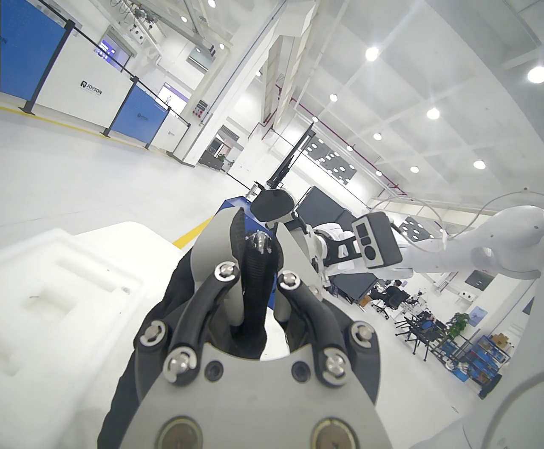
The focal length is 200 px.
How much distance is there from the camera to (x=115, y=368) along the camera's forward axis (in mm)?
268

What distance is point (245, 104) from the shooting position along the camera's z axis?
7324mm

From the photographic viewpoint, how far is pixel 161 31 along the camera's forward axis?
510.7 centimetres

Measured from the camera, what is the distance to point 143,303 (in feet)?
1.308

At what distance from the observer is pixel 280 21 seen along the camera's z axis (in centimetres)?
426.2

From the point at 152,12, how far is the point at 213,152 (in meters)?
3.977

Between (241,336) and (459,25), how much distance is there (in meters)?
5.074

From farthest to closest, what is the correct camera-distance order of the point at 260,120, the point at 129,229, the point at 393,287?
1. the point at 260,120
2. the point at 393,287
3. the point at 129,229

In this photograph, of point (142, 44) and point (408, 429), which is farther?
point (142, 44)

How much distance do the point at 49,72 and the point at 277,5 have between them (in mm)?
4727

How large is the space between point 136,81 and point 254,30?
3.067 m

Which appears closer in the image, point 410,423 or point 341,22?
point 410,423

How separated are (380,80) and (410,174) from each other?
3267 millimetres

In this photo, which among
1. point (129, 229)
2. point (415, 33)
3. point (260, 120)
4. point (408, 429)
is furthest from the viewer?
point (260, 120)

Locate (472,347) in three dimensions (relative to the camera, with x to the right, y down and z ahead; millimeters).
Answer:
(5524, 3087, 4761)

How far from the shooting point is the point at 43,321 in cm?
23.0

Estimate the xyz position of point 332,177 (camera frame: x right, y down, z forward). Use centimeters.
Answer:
(263.5, -185.2, 733.6)

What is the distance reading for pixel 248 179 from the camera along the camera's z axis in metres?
7.816

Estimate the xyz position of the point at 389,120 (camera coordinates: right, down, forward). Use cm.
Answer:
(340.3, -282.2, 517.7)

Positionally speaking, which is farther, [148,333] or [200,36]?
[200,36]

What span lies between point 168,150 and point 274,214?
6.370 meters

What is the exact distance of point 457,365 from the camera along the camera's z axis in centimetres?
469.2

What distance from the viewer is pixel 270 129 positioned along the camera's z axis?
7620mm
